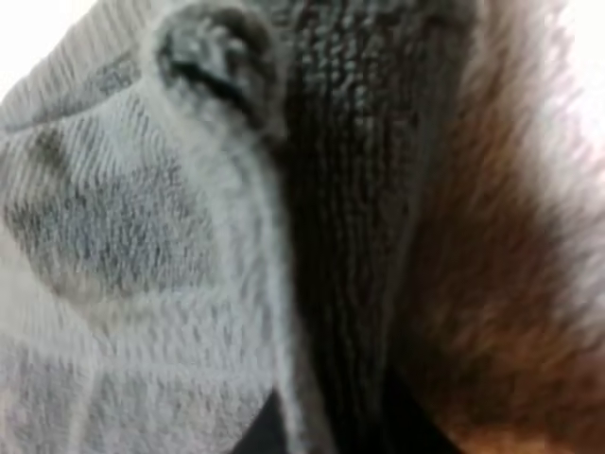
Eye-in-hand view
> Give me the depth of the spot at (558, 277).
1. 3.5 cm
2. 10.0 cm
3. 5.9 cm
2. 10.0 cm
> Between the spot at (523, 264) and the spot at (40, 374), which is at greater depth?
1. the spot at (523, 264)
2. the spot at (40, 374)
2. the spot at (40, 374)
> Work out how far the spot at (40, 374) is from the spot at (369, 301).
1. 30.8 cm
2. 15.7 cm
2. 15.7 cm
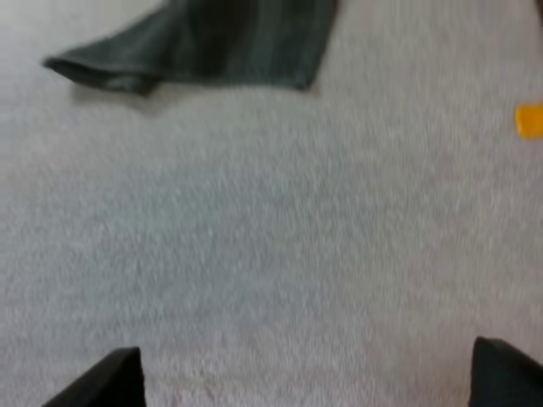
> Give me the depth of the spot at (379, 96).
1. 38.3 cm
2. 3.8 cm
3. 8.3 cm
4. 17.8 cm
1. 38.3 cm
> Between the spot at (502, 273) and the spot at (376, 58), which is at greater depth?
1. the spot at (502, 273)
2. the spot at (376, 58)
2. the spot at (376, 58)
> Work out how far the spot at (376, 58) is from the spot at (502, 273).
1. 18.2 cm
2. 8.8 cm
1. 18.2 cm
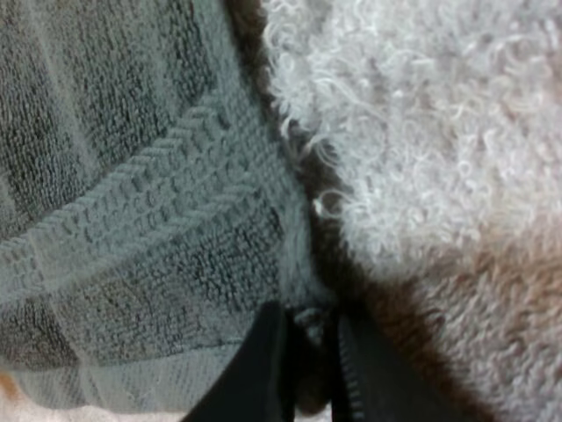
> Give me the depth of the spot at (547, 49).
1. 7.8 cm
2. 3.4 cm
3. 5.2 cm
1. 7.8 cm
> Between the spot at (533, 100) and the spot at (350, 165), which is at greater depth?
1. the spot at (533, 100)
2. the spot at (350, 165)
2. the spot at (350, 165)
> Work out how far the spot at (350, 165) is from the spot at (533, 100).
1. 2.1 cm
2. 3.5 cm
2. 3.5 cm
